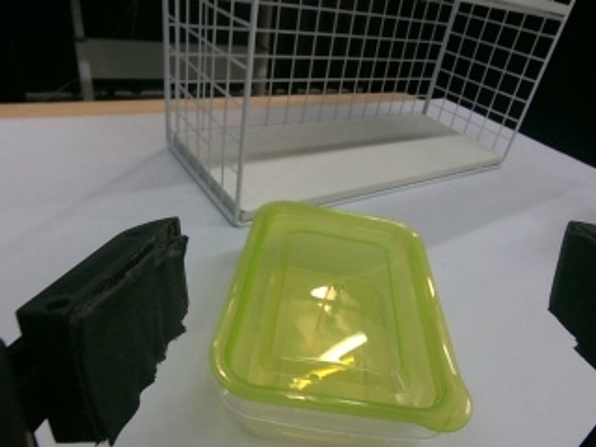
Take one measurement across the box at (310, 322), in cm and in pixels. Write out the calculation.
Real span: about 11.1 cm
Opposite edges: (221, 315), (448, 334)
Span in the image = sqrt((448 - 221)^2 + (334 - 315)^2) = 228 px
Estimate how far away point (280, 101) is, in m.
0.58
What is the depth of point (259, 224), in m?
0.25
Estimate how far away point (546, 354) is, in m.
0.28
